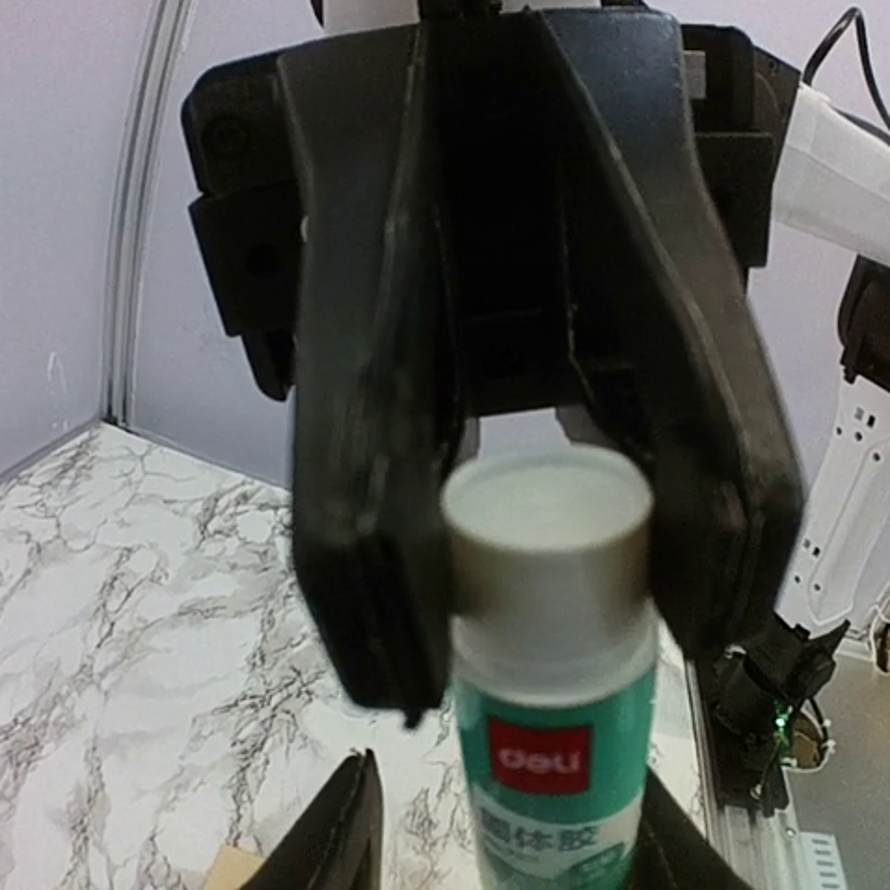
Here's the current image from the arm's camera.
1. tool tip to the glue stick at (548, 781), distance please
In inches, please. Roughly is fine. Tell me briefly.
Distance from the claw tips to the glue stick at (548, 781) is estimated at 2 in.
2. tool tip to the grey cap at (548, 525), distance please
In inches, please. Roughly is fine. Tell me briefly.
Distance from the claw tips to the grey cap at (548, 525) is estimated at 3 in.
